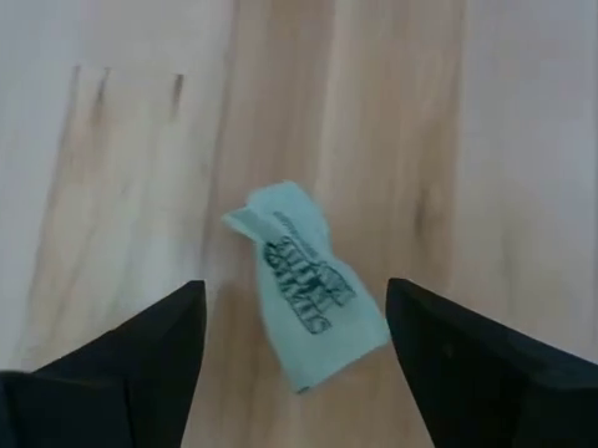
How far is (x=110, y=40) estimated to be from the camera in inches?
5.75

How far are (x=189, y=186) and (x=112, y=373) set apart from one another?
0.089m

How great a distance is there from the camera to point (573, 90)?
150 mm

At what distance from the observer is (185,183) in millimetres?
137

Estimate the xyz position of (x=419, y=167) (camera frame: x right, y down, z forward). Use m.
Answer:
(0.041, -0.019, 0.142)

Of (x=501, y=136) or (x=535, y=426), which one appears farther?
(x=501, y=136)

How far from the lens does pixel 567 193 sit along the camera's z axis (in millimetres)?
142

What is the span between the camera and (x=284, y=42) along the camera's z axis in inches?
5.91

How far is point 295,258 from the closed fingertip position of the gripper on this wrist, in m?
0.020

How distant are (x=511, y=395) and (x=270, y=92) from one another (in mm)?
118

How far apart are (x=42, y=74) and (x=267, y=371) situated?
0.440 feet

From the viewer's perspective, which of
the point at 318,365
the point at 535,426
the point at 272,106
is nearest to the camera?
the point at 535,426

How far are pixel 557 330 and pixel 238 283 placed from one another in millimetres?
102

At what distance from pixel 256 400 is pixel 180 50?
0.126 meters

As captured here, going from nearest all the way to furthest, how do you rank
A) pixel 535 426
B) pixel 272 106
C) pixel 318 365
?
1. pixel 535 426
2. pixel 318 365
3. pixel 272 106

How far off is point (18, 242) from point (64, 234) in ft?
0.055

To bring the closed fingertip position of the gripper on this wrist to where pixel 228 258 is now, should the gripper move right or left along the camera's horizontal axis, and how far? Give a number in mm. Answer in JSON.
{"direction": "left", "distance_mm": 24}

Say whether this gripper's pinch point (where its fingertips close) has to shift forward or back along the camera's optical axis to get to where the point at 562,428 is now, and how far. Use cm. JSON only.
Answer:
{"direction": "back", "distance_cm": 5.4}

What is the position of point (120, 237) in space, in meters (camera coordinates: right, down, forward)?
(-0.062, 0.005, 0.134)

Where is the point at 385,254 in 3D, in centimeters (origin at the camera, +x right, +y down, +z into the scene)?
(2.8, 1.0, 13.5)

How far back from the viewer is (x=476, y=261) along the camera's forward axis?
0.445 feet

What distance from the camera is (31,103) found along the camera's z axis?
139mm

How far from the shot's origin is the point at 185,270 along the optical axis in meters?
0.132

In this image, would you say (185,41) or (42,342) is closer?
(42,342)

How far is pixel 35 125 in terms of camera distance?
138 mm

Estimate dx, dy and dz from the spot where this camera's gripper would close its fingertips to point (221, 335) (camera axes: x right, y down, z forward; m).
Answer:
(-0.026, 0.016, 0.019)
